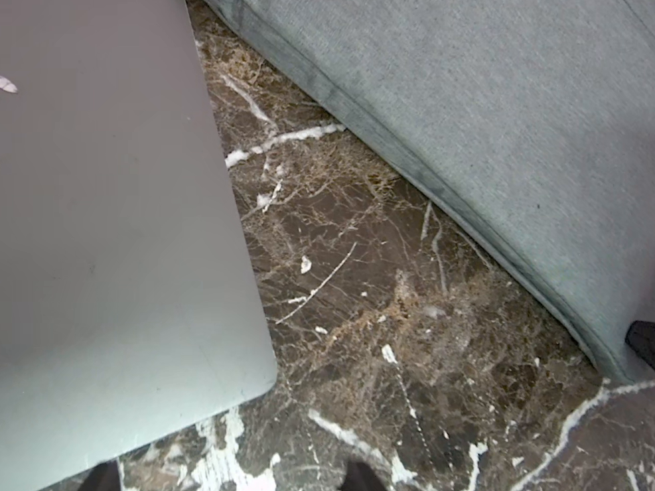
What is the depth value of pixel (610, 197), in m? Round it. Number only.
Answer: 0.35
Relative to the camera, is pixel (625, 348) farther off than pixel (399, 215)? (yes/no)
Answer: Yes
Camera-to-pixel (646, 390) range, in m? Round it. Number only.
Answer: 0.39
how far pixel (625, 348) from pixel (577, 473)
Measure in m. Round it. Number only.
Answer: 0.08
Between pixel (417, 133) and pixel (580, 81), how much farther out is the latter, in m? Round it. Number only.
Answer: 0.10
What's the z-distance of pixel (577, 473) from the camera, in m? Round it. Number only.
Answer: 0.34
